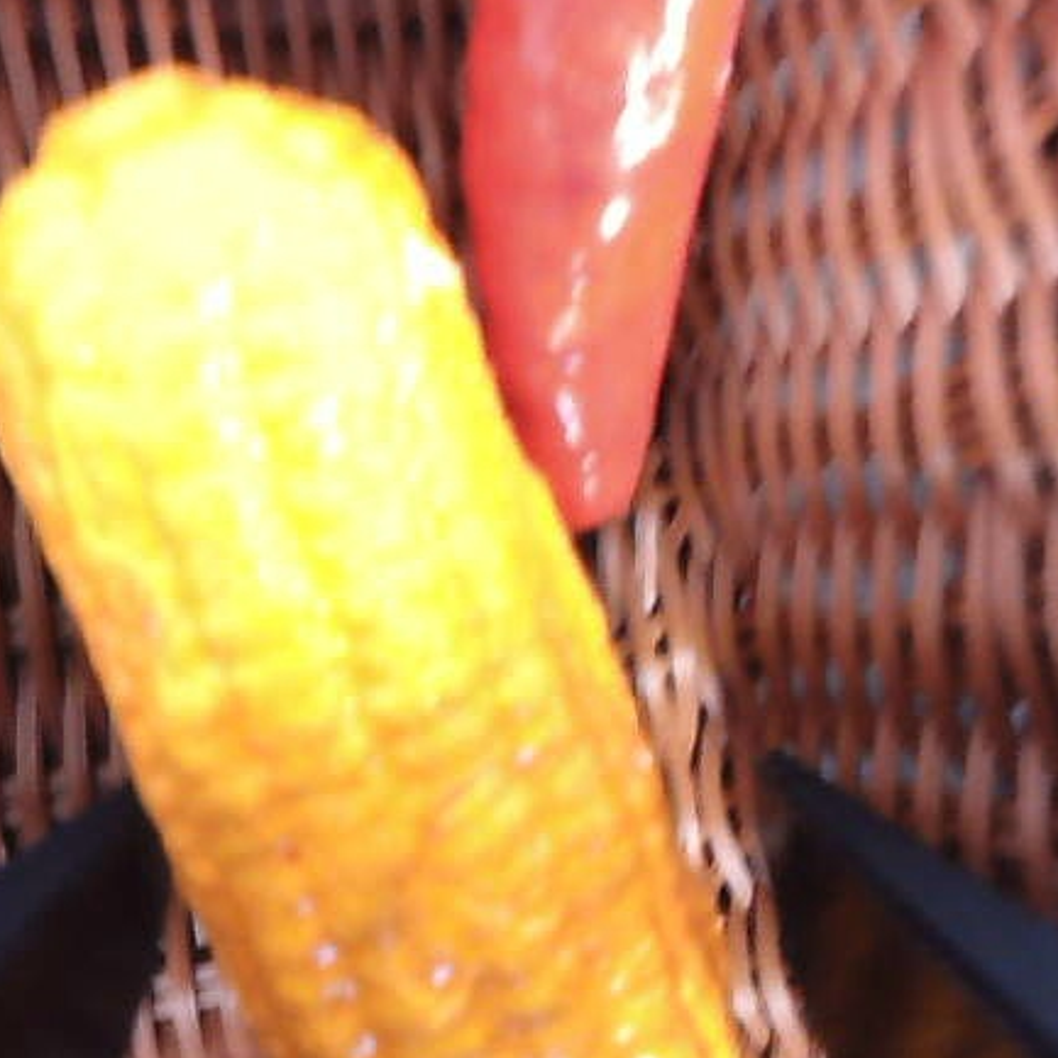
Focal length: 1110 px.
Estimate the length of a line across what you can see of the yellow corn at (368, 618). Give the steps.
Real size ≈ 4.2 cm
Edges: (119, 721), (566, 537)
Size in pixels = √((566 - 119)² + (721 - 537)²) = 483 px
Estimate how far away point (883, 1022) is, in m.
0.09
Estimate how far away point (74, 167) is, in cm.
8.7
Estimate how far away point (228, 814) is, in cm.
9.1
